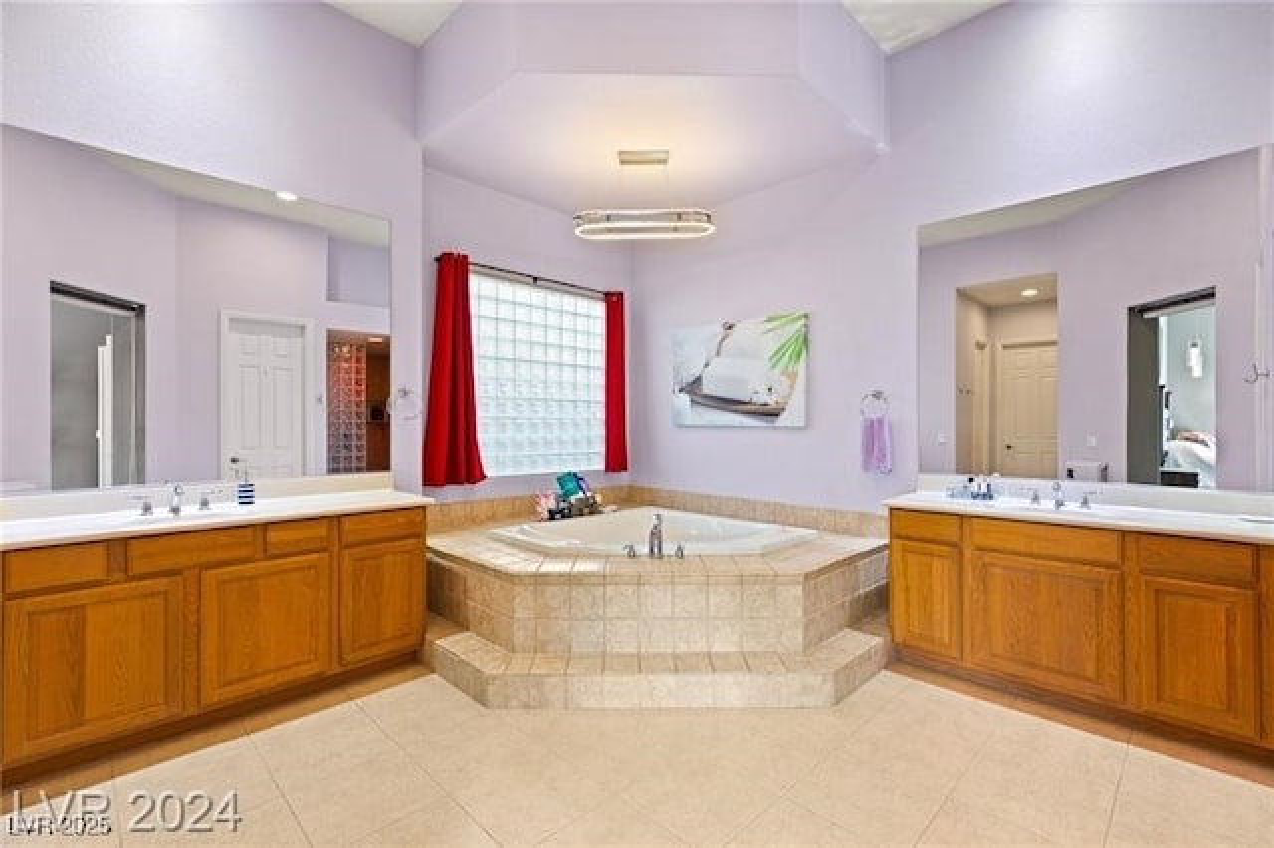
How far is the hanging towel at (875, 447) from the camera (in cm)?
350.4
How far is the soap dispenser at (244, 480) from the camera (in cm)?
284.0
